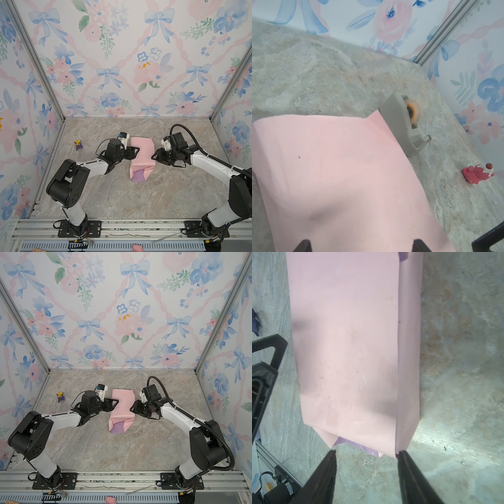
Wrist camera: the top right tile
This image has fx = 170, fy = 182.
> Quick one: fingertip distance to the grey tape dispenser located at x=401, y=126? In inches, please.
About 10.6 in from the grey tape dispenser located at x=401, y=126.
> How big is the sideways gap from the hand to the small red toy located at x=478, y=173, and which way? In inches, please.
For the small red toy located at x=478, y=173: 10.8 in to the right.
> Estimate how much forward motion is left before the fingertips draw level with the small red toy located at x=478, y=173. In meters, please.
About 0.273 m.
